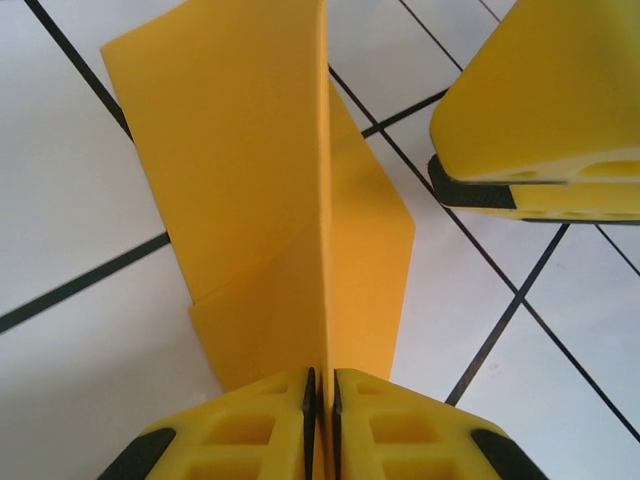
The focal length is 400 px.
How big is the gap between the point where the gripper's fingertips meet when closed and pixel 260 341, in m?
0.03

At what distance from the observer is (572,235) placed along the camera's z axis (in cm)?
21.9

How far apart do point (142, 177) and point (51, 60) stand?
0.164ft

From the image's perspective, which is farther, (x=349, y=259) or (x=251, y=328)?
(x=349, y=259)

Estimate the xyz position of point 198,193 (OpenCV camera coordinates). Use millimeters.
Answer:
(-39, -16, 127)

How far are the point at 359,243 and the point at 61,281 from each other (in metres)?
0.10

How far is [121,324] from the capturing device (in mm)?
104

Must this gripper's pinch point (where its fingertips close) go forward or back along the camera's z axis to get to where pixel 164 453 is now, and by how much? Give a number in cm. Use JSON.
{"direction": "back", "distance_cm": 3.6}

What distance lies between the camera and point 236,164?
13.7cm

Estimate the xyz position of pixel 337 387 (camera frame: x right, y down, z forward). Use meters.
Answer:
(0.004, 0.030, 0.081)

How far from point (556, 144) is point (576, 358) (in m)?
0.15

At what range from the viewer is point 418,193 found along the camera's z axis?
177 mm

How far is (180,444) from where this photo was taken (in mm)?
60

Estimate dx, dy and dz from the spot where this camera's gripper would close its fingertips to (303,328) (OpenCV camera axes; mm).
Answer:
(-6, -9, 23)

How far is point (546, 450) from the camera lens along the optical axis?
5.75 inches

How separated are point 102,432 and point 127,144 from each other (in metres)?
0.08

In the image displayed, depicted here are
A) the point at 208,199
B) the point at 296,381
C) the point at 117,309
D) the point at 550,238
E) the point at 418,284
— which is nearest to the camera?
the point at 296,381

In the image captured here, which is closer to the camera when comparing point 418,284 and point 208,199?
point 208,199

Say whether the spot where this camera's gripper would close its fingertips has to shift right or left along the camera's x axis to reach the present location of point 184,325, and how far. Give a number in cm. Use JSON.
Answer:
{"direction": "left", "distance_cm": 3.9}

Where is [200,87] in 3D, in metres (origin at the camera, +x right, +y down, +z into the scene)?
(-0.044, -0.057, 0.146)

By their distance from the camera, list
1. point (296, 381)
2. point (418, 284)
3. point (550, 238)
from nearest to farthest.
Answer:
point (296, 381) → point (418, 284) → point (550, 238)

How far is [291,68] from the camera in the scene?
6.66 inches

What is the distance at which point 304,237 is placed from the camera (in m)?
0.14

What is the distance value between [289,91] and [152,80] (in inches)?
2.09

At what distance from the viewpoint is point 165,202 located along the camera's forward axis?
123 mm

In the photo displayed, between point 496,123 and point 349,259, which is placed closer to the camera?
point 496,123

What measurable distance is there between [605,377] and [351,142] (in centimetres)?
15.7
